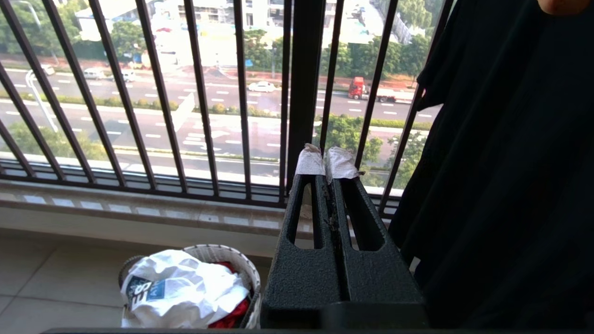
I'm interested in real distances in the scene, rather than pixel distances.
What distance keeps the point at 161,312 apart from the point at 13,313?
2.749 ft

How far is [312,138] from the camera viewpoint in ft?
3.429

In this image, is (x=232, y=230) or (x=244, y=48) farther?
(x=232, y=230)

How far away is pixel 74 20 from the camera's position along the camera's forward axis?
0.839m

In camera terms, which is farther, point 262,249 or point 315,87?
point 262,249

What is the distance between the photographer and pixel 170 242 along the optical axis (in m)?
1.302

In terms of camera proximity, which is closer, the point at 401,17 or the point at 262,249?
the point at 401,17

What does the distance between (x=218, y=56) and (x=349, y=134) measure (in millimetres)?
471

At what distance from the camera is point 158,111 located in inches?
40.21

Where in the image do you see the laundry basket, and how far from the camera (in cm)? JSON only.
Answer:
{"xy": [226, 256], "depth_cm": 102.0}

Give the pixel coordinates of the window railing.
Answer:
[197,115]

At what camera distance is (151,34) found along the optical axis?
841mm

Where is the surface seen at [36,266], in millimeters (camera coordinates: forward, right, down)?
(1279, -1090, 414)

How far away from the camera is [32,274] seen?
1253 millimetres

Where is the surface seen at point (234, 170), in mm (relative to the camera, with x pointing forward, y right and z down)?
(1183, -240, 11)

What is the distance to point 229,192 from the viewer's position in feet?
3.945

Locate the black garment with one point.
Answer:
(504, 185)

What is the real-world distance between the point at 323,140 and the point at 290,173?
188mm

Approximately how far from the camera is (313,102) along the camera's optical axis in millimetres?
954

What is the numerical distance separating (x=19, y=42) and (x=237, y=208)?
2.755 feet
